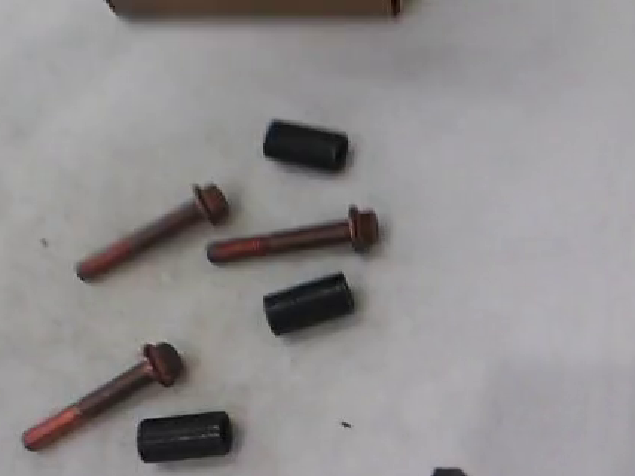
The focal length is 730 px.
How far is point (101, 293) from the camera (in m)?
0.316
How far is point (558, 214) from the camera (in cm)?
28.4
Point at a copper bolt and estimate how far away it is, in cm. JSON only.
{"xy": [161, 365], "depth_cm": 28.6}
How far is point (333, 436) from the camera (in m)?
0.275
